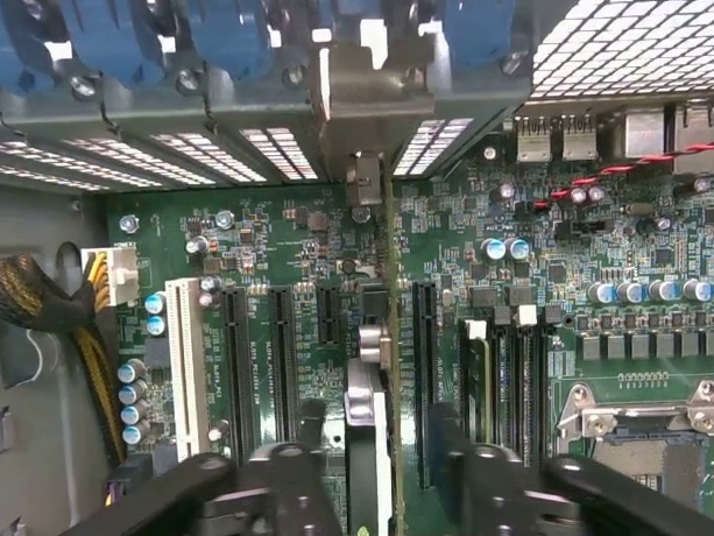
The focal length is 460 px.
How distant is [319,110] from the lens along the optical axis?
3.56 inches

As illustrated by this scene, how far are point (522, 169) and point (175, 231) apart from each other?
150 mm

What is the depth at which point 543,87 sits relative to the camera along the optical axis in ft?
0.483

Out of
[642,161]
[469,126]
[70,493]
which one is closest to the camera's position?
[469,126]

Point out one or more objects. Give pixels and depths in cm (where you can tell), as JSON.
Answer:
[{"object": "gpu", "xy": [372, 400]}, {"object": "CPU socket", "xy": [642, 422], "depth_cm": 19.9}]

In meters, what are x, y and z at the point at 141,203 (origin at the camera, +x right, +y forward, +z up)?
(-0.093, 0.196, 0.028)

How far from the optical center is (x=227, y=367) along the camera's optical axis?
19.8cm

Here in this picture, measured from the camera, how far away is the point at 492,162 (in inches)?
7.63

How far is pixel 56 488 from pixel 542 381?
0.198 meters

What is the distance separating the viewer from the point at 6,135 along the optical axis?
96 mm

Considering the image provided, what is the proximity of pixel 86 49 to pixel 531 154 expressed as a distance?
0.154 meters

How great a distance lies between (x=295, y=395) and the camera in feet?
0.655

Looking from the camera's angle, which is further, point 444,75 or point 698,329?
point 698,329

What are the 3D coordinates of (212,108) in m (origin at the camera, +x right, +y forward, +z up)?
(-0.028, 0.089, 0.031)

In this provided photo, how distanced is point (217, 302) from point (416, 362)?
0.294 feet

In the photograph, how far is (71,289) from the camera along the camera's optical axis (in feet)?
0.585

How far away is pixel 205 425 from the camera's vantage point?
19.6 centimetres

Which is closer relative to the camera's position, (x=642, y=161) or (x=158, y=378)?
(x=642, y=161)
